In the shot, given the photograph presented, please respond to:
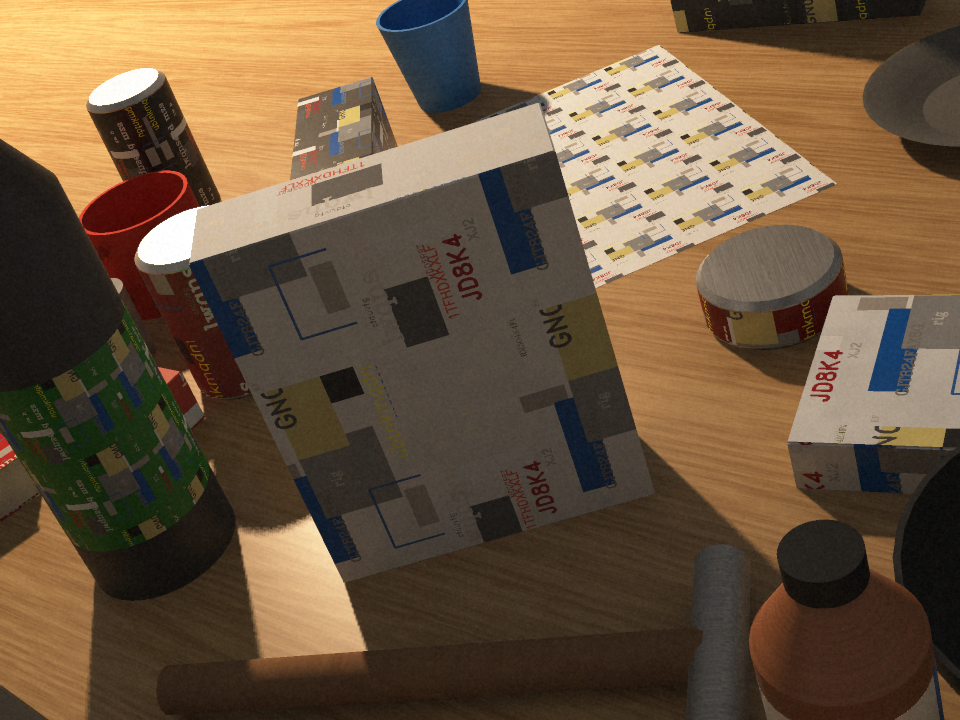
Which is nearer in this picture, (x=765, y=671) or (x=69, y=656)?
(x=765, y=671)

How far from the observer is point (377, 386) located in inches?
27.14

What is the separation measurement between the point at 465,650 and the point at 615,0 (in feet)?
2.549

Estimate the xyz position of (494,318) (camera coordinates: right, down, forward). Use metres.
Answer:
(0.007, -0.020, 0.674)

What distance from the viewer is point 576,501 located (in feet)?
2.439

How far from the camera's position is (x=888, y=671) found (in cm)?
48.6

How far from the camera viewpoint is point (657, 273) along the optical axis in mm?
909

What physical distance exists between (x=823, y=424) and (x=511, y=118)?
0.218 m

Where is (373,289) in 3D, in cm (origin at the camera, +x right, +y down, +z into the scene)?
(-5.0, -3.3, 65.8)

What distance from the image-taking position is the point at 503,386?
697mm

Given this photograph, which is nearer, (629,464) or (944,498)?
(944,498)

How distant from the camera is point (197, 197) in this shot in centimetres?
114.0

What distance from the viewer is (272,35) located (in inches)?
57.25

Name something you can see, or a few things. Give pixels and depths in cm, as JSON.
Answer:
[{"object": "cup", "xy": [433, 51], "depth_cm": 115.1}, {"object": "bottle", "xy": [841, 636], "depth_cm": 48.6}]

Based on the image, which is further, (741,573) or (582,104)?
(582,104)

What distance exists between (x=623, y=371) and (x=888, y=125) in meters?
0.263

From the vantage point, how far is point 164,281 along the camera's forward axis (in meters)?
0.877

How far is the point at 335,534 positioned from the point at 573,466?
13.0 cm
